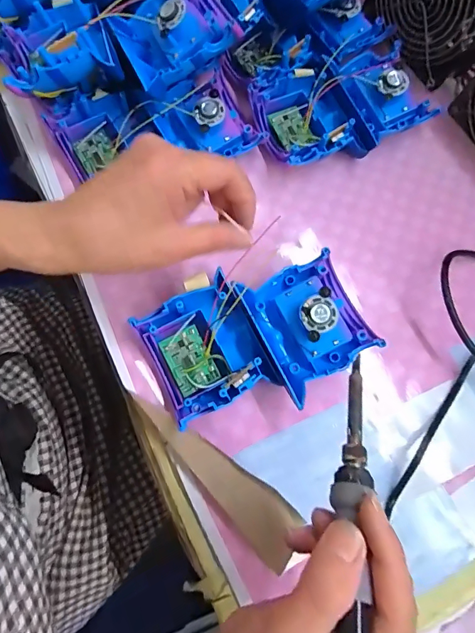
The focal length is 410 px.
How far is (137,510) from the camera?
463 mm

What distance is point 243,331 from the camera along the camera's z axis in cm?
31.5

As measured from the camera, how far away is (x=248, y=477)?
297 millimetres

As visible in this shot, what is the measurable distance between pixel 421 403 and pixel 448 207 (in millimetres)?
175

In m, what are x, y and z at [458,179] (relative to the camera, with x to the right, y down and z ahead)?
(0.205, -0.131, 0.377)

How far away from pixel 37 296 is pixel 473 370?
1.547ft

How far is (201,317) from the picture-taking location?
304 millimetres

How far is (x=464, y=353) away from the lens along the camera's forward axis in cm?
34.0

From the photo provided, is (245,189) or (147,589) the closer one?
(245,189)

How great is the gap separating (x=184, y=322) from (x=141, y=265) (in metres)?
0.080

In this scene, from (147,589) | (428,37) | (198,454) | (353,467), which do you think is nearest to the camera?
(353,467)

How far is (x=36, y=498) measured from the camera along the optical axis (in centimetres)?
38.4

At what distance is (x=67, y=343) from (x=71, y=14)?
0.344 m

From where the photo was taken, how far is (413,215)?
36.3cm

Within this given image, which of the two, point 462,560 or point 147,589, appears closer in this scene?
point 462,560

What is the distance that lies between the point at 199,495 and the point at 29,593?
0.370 feet

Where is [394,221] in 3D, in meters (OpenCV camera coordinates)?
(0.138, -0.087, 0.361)

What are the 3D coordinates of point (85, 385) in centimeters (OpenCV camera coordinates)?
(-17.5, 7.5, 47.4)

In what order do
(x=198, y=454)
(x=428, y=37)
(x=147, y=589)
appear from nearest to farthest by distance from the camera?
(x=198, y=454), (x=428, y=37), (x=147, y=589)

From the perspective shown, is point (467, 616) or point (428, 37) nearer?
point (467, 616)

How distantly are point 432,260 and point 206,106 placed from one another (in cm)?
23.1

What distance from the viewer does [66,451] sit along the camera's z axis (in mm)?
443

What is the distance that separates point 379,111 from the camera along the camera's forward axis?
1.153 feet
